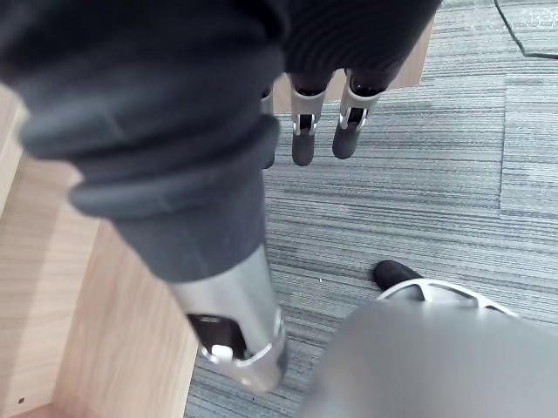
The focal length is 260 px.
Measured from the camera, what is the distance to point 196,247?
6.5 centimetres

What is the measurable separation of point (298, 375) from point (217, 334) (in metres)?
0.583

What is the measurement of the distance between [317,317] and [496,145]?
50.3 cm

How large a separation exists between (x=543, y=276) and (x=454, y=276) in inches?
5.46

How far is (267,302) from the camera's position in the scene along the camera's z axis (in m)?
0.077

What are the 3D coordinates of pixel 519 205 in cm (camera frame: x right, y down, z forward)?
(46.5, -2.7, 48.8)

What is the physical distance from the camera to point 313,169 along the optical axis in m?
0.643

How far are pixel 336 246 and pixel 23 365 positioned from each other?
778 millimetres

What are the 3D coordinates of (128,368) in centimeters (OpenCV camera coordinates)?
(-33.4, 35.2, 61.7)

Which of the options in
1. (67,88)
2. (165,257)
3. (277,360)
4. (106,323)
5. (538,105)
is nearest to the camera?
(67,88)

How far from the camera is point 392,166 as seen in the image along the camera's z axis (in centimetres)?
57.9

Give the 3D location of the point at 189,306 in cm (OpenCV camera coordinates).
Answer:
(-2.2, 2.4, 7.1)

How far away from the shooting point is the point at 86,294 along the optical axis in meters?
0.705

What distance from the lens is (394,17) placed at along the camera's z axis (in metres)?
0.061

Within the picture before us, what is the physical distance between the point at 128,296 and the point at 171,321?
14.3 centimetres

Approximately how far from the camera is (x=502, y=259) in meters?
0.481

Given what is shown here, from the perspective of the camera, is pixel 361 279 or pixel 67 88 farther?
pixel 361 279

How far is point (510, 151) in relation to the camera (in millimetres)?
508

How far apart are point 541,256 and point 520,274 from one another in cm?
4.8

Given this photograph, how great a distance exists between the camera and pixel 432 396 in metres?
0.115

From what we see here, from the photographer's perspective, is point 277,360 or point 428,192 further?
point 428,192

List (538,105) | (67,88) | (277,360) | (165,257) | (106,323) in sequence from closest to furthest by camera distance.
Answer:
(67,88), (165,257), (277,360), (538,105), (106,323)

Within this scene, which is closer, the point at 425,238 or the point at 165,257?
the point at 165,257
